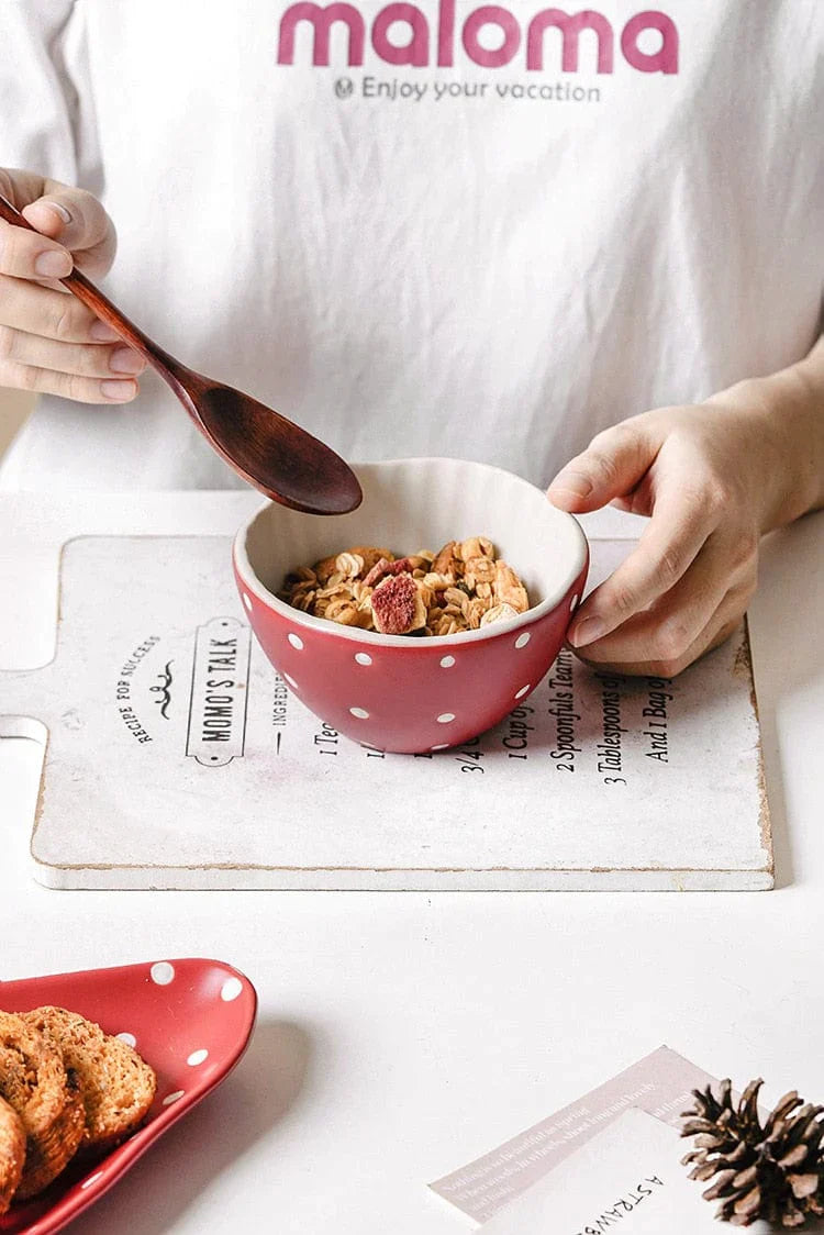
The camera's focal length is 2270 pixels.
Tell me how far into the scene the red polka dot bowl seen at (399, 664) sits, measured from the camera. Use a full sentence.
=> The depth of the red polka dot bowl seen at (399, 664) is 76.4 cm.
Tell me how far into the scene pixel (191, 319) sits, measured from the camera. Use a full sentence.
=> The depth of pixel (191, 319) is 98.0 cm.
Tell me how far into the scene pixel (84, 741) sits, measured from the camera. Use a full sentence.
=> The depth of pixel (84, 741) is 81.9 cm.
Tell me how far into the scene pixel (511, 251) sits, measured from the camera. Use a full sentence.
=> The depth of pixel (511, 251) is 95.8 cm.
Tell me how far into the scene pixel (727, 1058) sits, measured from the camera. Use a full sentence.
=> The depth of pixel (727, 1058) is 70.7 cm.
